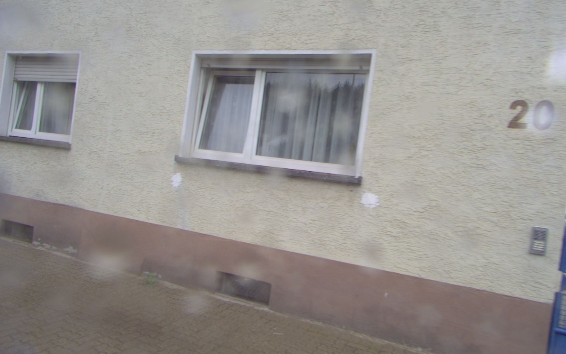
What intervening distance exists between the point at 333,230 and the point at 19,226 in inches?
217

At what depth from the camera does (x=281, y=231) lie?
13.8ft

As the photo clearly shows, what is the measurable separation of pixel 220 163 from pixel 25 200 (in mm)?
3725

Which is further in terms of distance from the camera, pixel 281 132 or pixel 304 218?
pixel 281 132

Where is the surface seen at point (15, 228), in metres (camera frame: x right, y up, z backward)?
(-4.49, -0.85, -6.30)

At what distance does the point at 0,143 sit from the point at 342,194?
238 inches

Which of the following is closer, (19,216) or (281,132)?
(281,132)

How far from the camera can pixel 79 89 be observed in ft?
18.9

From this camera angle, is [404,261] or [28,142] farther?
[28,142]

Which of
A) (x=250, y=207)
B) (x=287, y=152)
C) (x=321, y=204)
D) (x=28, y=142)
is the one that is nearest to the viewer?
(x=321, y=204)

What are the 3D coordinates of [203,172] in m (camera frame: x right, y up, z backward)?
(-1.03, 0.05, -4.75)

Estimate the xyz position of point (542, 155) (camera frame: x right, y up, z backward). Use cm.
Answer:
(248, 20, -324)

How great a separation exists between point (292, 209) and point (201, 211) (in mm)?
1294

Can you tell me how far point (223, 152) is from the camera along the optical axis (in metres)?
5.23

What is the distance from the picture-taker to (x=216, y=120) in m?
5.37

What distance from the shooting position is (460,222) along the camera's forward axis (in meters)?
3.45

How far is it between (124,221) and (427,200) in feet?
13.4

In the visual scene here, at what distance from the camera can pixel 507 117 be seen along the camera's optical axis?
11.1 feet

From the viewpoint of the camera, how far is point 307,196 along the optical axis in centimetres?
415

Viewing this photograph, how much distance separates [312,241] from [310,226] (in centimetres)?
17

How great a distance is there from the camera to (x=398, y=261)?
3650mm

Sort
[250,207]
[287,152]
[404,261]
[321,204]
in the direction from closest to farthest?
[404,261], [321,204], [250,207], [287,152]

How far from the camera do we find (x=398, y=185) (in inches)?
147
